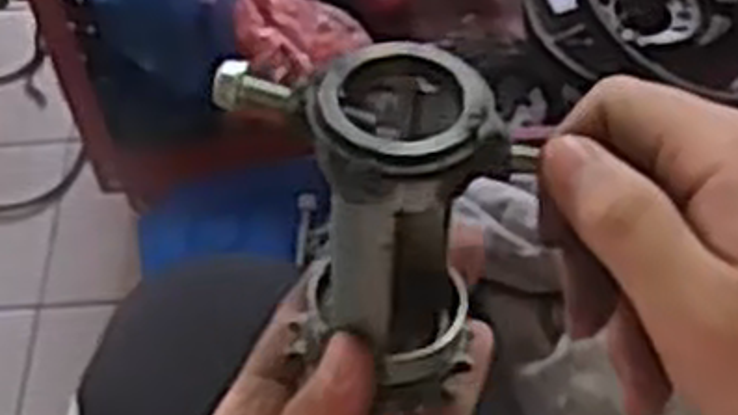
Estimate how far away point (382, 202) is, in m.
0.404
